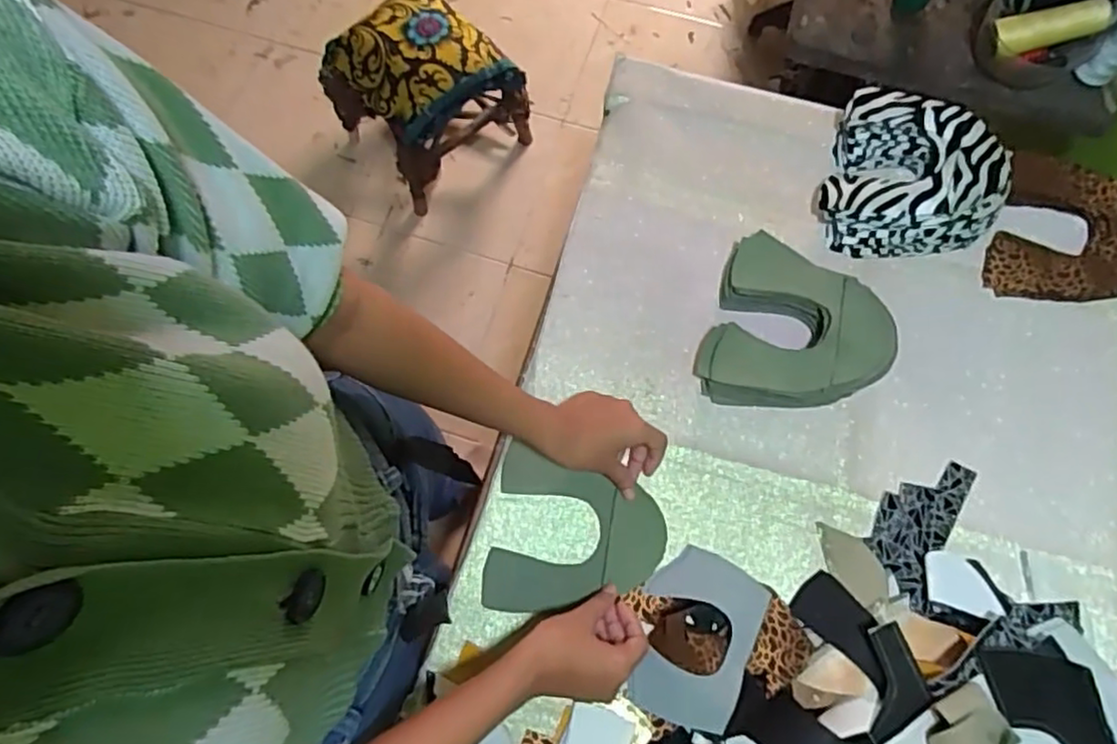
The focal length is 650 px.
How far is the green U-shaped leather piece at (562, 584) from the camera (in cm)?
61.7
